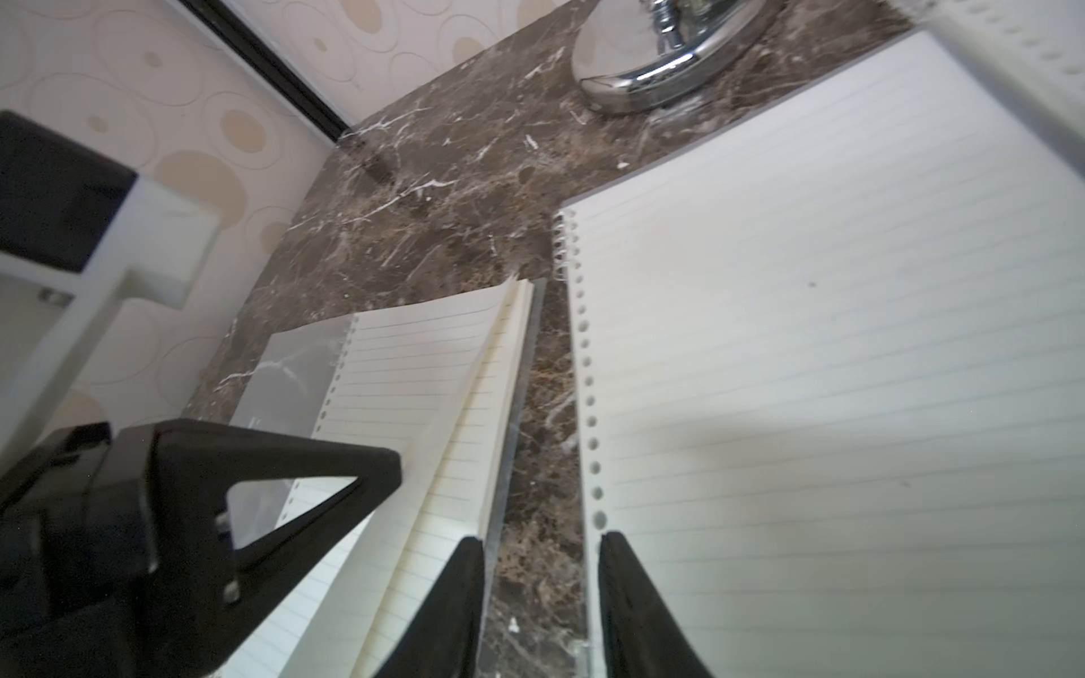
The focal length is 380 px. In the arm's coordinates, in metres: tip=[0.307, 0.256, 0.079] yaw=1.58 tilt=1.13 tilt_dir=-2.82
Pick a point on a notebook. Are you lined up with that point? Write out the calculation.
Notebook: at (827, 283)
Going straight down, the gripper lands at: (633, 568)
Gap right in the picture ≈ 0.089 m
Gap up in the picture ≈ 0.085 m
Picture right, in the arm's axes = (cos(yaw), sin(yaw)) = (cos(1.58), sin(1.58)) = (-0.009, 1.000)
Picture up, in the arm's axes = (-sin(yaw), cos(yaw)) = (-1.000, -0.009)
Move = gap right * picture right + gap up * picture up = 0.089 * (-0.009, 1.000) + 0.085 * (-1.000, -0.009) = (-0.086, 0.088) m
New position = tip + move = (0.307, 0.256) + (-0.086, 0.088) = (0.221, 0.344) m
Distance to move = sqrt((-0.086)^2 + 0.088^2) = 0.123 m
Lined up (within 0.02 m)? 0.123 >= 0.02, so no
